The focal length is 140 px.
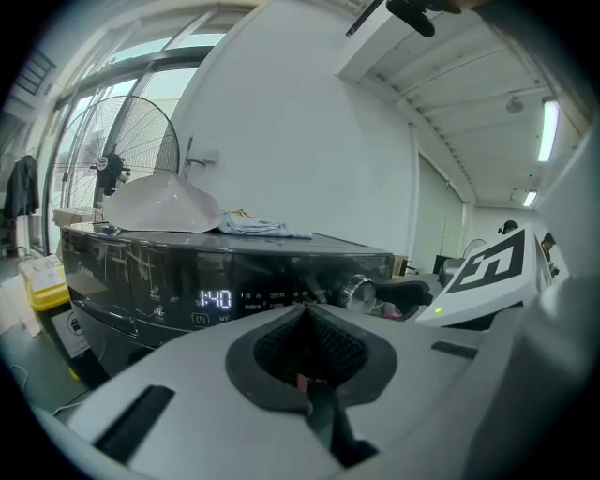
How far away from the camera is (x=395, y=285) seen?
0.17m

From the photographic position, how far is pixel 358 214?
1.11m

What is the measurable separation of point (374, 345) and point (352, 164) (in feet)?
4.03

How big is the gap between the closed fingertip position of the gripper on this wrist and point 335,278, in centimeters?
7.2

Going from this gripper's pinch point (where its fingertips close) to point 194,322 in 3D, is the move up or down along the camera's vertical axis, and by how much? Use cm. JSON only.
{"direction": "down", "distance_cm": 3.5}

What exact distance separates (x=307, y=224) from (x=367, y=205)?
1.917 feet

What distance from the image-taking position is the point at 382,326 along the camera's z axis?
66 millimetres

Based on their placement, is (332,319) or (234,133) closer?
(332,319)

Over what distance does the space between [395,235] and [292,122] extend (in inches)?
55.39

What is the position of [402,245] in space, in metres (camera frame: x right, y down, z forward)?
(1.145, 0.083, 1.423)

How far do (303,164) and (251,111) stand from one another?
50.5 cm

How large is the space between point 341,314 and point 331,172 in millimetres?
1051

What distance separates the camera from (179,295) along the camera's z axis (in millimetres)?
109

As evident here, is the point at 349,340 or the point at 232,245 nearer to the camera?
the point at 349,340

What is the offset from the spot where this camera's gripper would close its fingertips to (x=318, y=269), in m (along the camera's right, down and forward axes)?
(0.011, -0.016, 0.053)

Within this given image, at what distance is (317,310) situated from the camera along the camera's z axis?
93mm

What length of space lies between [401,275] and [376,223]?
711 millimetres

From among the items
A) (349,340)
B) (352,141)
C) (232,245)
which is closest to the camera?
(349,340)

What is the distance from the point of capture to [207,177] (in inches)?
27.52

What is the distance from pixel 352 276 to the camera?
7.30 inches

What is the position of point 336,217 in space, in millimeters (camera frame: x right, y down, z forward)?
(253, -149, 1038)

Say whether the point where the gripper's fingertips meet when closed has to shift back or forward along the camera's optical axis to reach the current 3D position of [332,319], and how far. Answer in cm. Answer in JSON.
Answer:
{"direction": "back", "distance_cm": 3.0}

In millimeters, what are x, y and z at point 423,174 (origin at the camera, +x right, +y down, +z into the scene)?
(1770, -925, 1602)

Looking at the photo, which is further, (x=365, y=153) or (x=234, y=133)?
(x=365, y=153)

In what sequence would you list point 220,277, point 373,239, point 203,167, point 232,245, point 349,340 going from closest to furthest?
1. point 349,340
2. point 220,277
3. point 232,245
4. point 203,167
5. point 373,239

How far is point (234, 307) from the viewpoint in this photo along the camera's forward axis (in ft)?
0.43

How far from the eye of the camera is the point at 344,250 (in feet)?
0.65
